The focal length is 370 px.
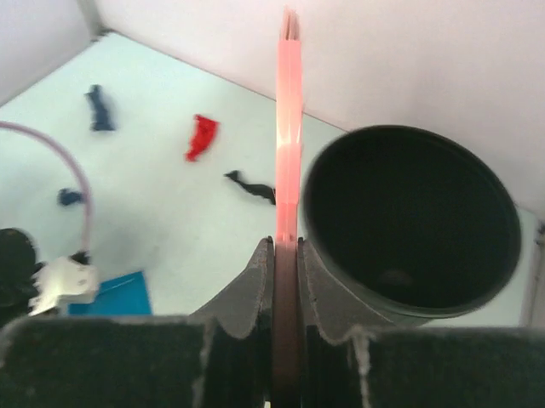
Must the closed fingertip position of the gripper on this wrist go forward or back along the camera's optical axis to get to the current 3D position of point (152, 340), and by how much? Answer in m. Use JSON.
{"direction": "back", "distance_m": 0.117}

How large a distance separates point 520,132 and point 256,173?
0.478 m

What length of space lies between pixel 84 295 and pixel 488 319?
0.605 meters

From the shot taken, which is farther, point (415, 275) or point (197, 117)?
point (197, 117)

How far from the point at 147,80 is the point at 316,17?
0.430m

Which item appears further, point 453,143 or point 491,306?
point 491,306

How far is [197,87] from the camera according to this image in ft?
2.809

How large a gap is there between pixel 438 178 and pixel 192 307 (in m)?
0.413

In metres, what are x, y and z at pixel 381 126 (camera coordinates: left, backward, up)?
(-0.132, -0.435, 0.094)

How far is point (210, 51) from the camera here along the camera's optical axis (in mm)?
856

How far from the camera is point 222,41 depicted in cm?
81.4

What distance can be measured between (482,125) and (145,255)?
63.2 cm

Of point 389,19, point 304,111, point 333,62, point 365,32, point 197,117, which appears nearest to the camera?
point 389,19

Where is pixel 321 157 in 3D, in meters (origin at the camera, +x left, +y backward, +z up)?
(-0.056, -0.414, 0.053)

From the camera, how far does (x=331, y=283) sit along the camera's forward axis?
9.6 cm

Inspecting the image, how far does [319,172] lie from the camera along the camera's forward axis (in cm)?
41.3

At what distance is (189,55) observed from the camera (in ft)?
2.978

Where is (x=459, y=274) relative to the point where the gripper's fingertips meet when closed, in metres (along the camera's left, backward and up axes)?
(-0.224, -0.290, -0.071)

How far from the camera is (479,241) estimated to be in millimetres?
417

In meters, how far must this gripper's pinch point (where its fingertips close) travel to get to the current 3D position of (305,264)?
0.040

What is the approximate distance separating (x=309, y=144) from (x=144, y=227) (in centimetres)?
36.7

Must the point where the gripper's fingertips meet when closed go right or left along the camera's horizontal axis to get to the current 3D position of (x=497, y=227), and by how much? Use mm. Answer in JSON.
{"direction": "right", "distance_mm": 241}

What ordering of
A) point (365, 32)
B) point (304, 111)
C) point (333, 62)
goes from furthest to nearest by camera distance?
point (304, 111), point (333, 62), point (365, 32)

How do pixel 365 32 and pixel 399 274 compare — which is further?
pixel 365 32

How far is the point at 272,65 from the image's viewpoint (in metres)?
0.789

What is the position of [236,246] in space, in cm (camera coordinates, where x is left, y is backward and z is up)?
(6.2, -64.6, -7.5)

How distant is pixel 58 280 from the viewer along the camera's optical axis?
435mm
